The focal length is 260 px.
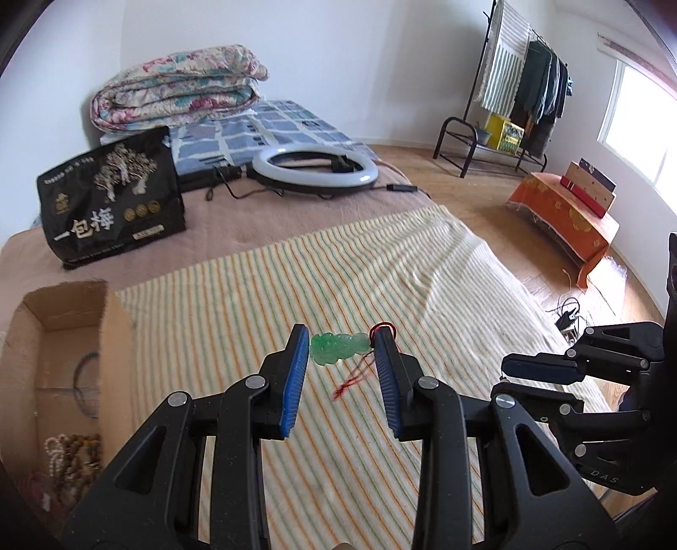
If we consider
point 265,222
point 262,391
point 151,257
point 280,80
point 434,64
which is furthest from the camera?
point 434,64

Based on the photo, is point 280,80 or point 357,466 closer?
point 357,466

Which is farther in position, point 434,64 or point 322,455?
point 434,64

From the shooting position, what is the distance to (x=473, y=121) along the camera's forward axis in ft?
5.395

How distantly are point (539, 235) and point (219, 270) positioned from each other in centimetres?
167.8

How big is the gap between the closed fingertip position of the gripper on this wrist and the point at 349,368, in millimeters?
109

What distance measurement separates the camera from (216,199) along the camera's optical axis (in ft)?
1.289

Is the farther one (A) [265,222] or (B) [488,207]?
(B) [488,207]

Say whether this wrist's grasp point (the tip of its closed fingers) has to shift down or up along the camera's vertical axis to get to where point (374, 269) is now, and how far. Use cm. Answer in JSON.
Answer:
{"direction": "up", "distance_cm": 3.2}

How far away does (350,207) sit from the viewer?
1.386 ft

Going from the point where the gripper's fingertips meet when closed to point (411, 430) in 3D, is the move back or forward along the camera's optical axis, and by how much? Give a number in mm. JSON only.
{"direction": "back", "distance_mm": 66}

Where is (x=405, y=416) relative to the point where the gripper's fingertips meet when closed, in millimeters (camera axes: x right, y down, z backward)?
(20, 10, 63)

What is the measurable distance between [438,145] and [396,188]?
1.587 meters

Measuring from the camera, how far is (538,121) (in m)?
1.378

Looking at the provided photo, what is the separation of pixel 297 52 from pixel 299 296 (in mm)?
1524

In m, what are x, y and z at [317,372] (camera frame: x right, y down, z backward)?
(-0.019, 0.092, -0.215)

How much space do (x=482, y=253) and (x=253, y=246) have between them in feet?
1.157

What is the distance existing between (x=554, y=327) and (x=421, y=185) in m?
1.204

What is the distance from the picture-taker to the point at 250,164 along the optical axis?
45.3 centimetres

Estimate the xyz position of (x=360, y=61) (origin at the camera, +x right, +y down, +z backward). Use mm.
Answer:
(136, -1304, -1270)

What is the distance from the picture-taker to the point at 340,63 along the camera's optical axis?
1.247 metres

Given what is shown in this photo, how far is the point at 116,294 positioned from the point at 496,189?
209.6 cm

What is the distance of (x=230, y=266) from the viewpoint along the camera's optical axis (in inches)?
11.27

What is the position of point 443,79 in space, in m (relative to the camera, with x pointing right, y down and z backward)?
(0.808, -1.458, -1.526)

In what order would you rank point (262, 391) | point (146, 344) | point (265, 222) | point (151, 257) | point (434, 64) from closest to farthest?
point (262, 391) < point (146, 344) < point (151, 257) < point (265, 222) < point (434, 64)

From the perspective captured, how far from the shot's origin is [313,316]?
25.7cm

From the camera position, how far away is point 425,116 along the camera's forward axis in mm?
1737
